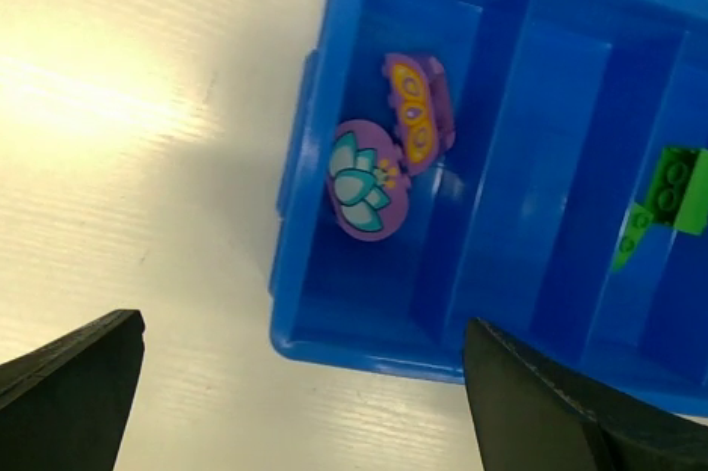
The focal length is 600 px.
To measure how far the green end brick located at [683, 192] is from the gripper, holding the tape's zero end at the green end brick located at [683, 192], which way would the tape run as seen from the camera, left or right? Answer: left
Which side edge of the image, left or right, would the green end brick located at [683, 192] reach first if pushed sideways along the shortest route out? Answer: right
